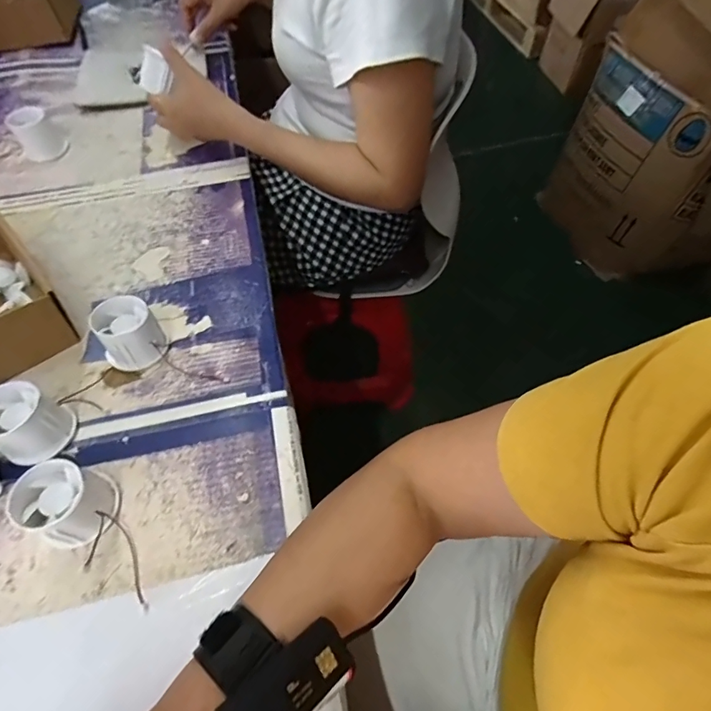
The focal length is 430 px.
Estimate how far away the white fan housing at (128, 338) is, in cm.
41.4
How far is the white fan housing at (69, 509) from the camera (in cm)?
32.8
